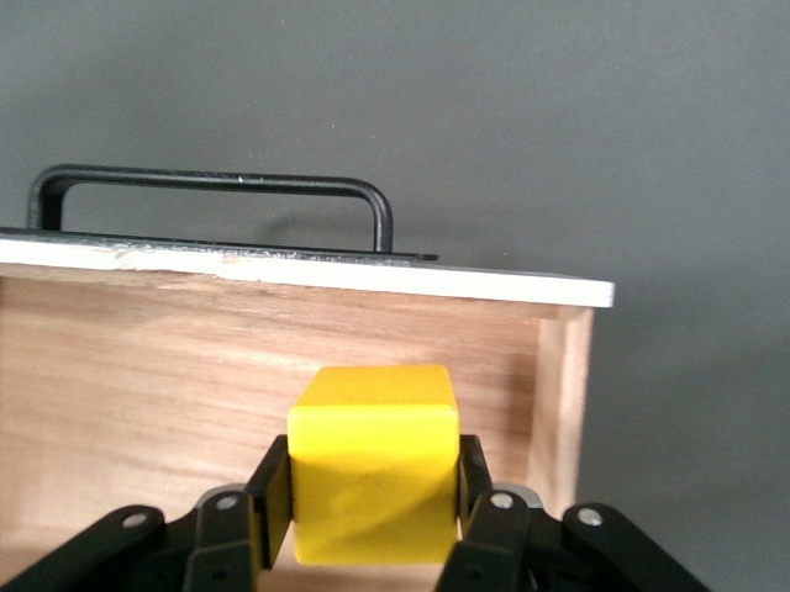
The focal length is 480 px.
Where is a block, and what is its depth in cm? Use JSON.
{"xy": [372, 431], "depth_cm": 13.8}
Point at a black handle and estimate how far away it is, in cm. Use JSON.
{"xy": [51, 185], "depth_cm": 20.3}
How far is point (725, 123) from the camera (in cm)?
31.9
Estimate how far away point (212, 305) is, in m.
0.252
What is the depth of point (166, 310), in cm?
25.2
